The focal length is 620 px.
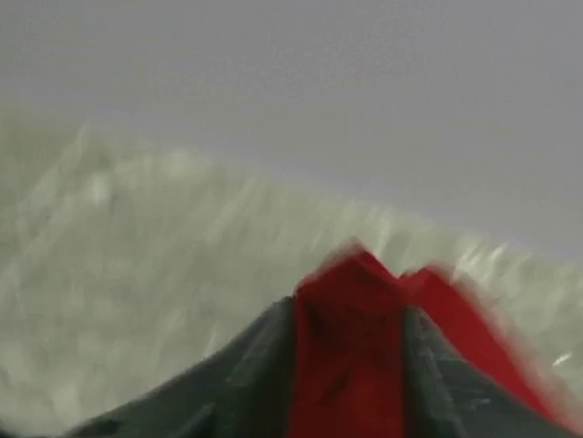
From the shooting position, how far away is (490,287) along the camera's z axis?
20.28 inches

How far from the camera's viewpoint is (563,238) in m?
0.491

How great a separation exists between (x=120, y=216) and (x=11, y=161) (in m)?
0.083

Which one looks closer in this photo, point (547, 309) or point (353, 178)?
point (353, 178)

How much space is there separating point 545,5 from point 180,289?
0.963ft

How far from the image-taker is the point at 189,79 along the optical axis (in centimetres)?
40.4

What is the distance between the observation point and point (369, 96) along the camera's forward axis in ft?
1.283

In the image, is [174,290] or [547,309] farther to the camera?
[547,309]

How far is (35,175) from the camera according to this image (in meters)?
0.457

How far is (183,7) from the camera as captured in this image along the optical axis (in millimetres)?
358

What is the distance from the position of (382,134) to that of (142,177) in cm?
18.4

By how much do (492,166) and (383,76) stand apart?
4.42 inches

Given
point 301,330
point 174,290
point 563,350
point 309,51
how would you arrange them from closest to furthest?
point 301,330
point 309,51
point 174,290
point 563,350

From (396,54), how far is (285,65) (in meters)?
0.068

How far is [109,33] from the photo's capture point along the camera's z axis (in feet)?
1.256

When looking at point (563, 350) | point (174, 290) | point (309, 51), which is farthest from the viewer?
point (563, 350)

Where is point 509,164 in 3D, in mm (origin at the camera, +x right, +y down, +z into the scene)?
(154, -39, 423)

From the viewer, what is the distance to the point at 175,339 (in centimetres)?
42.1

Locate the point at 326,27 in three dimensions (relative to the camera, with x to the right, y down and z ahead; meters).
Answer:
(0.021, -0.108, 0.352)

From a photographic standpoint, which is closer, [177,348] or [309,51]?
[309,51]

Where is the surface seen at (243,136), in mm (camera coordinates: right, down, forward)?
(-32, -58, 442)

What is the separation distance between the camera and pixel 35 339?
1.306 feet

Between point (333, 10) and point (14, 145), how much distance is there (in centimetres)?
25.7
